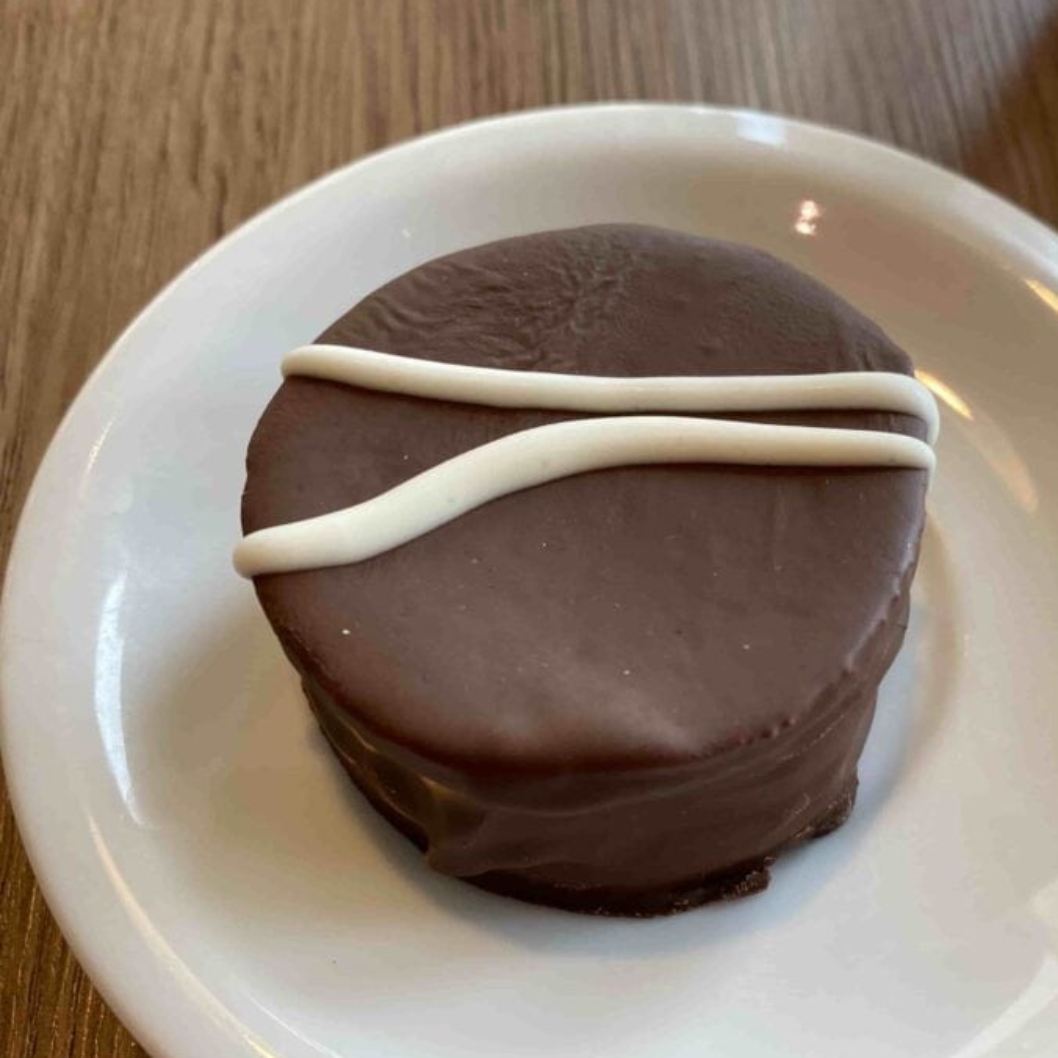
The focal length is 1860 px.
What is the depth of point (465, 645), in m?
0.194
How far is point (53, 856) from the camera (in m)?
0.197
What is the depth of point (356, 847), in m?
0.211
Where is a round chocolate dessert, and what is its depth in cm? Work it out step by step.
Pixel: (598, 582)
Opposite edges: (540, 235), (651, 914)
Apparent size = √((651 − 540)² + (914 − 235)²) = 688 px
Physical size ≈ 7.4 cm
Distance = focal length × physical size / apparent size = 1860 × 7.4 / 688 = 20.0 cm
